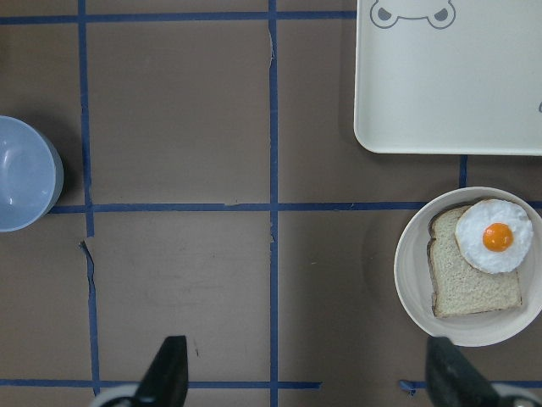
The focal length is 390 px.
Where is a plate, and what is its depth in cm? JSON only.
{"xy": [484, 328], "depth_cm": 49.6}
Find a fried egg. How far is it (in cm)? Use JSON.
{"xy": [494, 231], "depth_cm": 47.2}
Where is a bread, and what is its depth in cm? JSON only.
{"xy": [466, 290], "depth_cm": 48.8}
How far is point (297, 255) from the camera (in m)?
0.507
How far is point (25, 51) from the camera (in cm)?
49.4
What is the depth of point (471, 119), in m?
0.490
